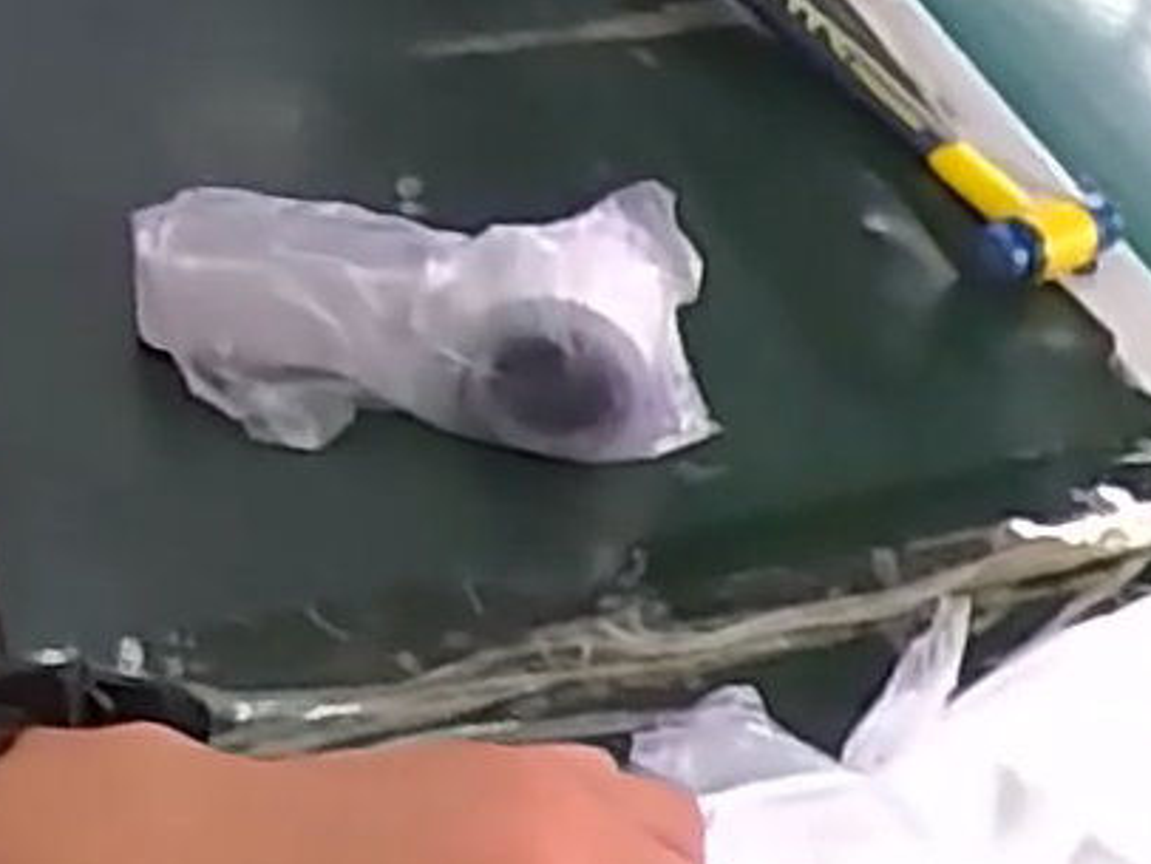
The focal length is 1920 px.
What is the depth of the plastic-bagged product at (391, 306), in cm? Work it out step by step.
Endpoints: (136, 310), (697, 299)
True size ≈ 17.8 cm
Apparent size = √((697 − 136)² + (310 − 299)²) = 561 px
Distance from the camera = focal length × true size ÷ apparent size = 1920 × 17.8 ÷ 561 = 60.9 cm
